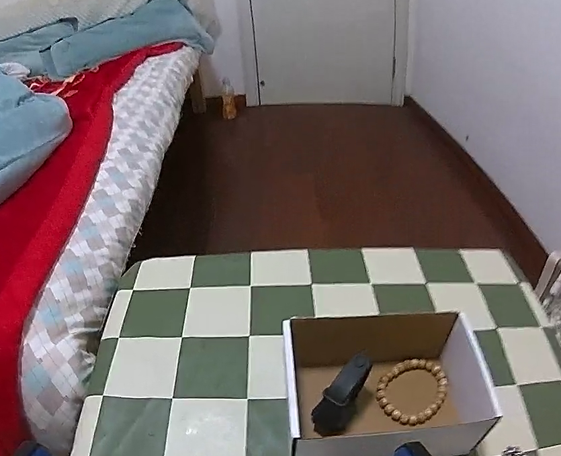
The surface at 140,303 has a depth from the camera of 46.1 centimetres.
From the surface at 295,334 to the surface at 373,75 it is 215.0 centimetres.
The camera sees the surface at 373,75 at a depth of 220.4 centimetres.
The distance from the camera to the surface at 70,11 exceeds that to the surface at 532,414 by 139.1 centimetres.
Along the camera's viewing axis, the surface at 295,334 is 36.3 centimetres out.
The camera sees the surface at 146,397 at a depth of 35.7 centimetres.
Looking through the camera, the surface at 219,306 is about 45.9 centimetres away.
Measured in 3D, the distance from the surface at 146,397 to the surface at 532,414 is 39.9 centimetres.
